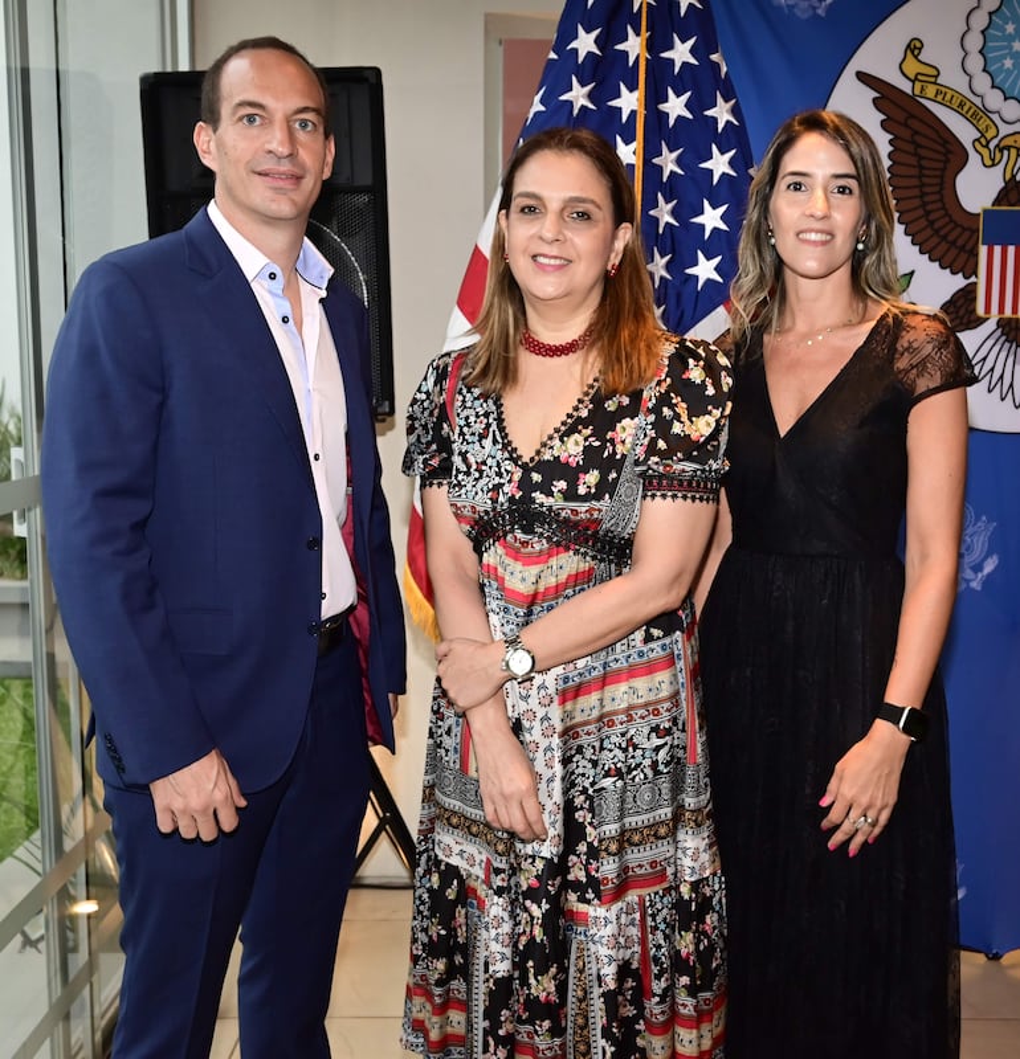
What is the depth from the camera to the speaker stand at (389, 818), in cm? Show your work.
Edges: (372, 754), (356, 882)
Real span parallel to the image plane ≈ 37.7 cm
Span in the image = √((372 - 356)² + (882 - 754)²) = 129 px
Focal length ≈ 1120 px
Distance from the camera = focal length × real span / span in the image = 1120 × 37.7 / 129 = 327.3 cm
